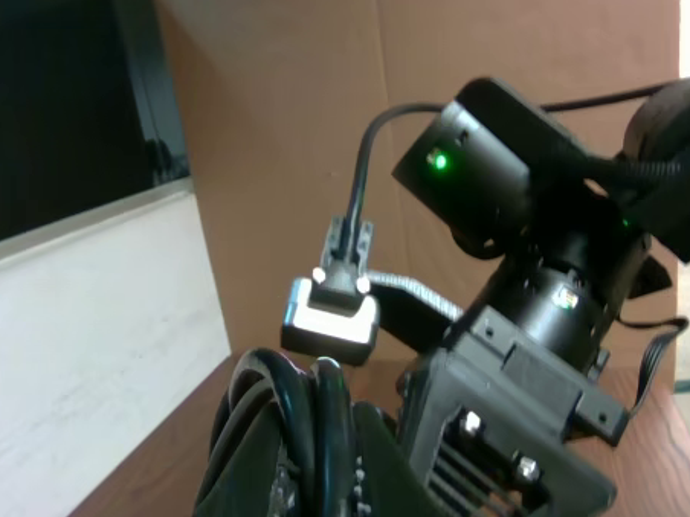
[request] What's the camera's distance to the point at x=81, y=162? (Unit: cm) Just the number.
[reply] 84.1
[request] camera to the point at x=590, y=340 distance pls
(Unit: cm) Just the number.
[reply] 20.8
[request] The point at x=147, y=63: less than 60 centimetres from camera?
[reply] no
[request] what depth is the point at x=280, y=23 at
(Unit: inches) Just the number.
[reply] 32.1
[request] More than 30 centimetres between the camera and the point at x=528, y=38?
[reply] yes
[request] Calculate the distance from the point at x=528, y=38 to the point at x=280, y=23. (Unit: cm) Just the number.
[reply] 39.1
